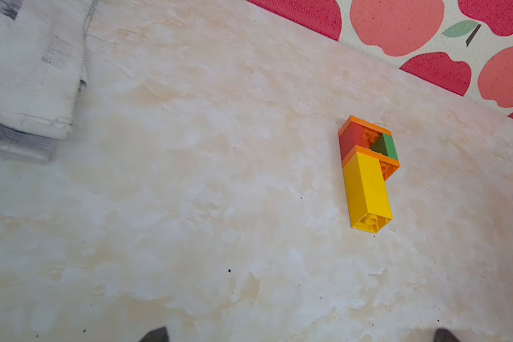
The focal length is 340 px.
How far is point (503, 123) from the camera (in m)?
0.754
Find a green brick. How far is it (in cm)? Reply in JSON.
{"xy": [383, 146], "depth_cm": 43.9}
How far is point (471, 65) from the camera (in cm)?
74.3
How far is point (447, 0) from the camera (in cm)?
62.0
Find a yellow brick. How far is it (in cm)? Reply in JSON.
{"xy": [369, 210], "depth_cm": 35.0}
